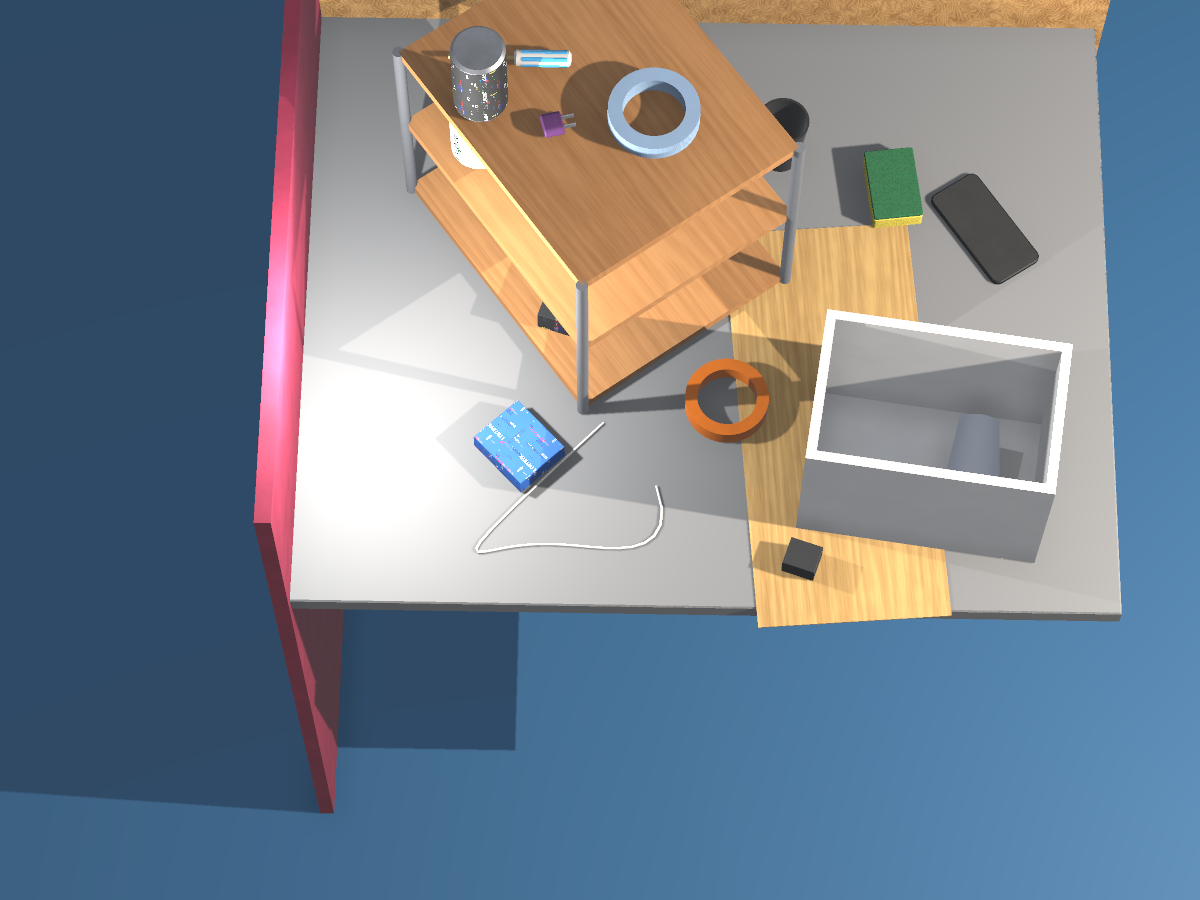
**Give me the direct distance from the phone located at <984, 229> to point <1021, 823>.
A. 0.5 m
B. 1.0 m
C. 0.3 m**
B.

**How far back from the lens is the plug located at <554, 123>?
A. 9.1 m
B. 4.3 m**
B.

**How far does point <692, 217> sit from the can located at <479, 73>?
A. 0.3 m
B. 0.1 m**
A.

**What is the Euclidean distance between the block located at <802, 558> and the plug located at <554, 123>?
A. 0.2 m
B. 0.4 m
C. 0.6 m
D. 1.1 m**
C.

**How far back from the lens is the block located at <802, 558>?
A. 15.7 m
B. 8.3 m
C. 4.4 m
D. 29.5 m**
C.

